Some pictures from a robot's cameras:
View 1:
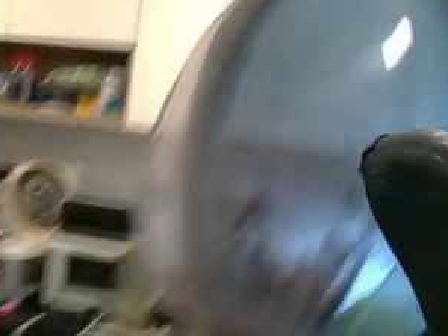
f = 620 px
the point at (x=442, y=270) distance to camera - 90 mm
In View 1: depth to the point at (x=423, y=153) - 93 mm
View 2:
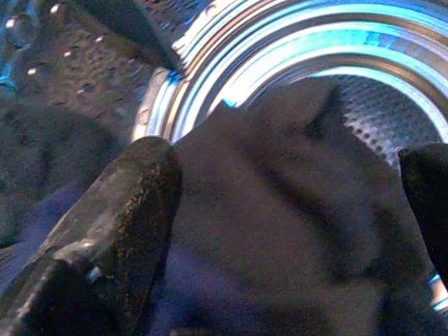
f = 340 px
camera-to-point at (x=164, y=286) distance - 85 mm
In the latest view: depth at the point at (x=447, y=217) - 77 mm
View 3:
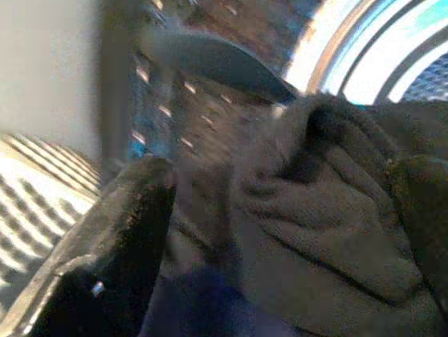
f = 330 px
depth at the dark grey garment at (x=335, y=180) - 100 mm
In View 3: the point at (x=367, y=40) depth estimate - 474 mm
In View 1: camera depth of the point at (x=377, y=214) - 107 mm
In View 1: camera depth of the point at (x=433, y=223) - 91 mm
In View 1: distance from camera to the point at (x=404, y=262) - 99 mm
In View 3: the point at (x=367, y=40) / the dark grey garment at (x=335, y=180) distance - 457 mm
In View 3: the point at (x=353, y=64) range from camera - 489 mm
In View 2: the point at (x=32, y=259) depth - 56 mm
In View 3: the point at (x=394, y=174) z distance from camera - 92 mm
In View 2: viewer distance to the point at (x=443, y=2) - 424 mm
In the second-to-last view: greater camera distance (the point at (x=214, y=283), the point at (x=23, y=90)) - the point at (x=23, y=90)
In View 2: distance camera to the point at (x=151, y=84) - 489 mm
